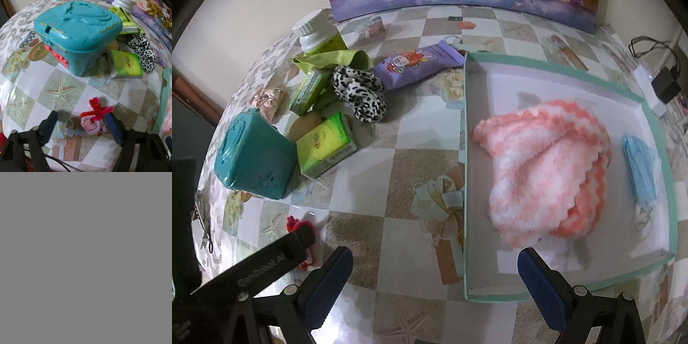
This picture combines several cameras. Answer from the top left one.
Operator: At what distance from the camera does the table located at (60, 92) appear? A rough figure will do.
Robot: about 5 in
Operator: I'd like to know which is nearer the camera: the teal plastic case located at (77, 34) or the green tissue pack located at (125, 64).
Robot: the teal plastic case
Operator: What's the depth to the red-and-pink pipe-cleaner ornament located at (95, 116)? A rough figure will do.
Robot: about 4 in
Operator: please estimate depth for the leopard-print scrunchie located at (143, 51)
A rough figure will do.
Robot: about 5 in
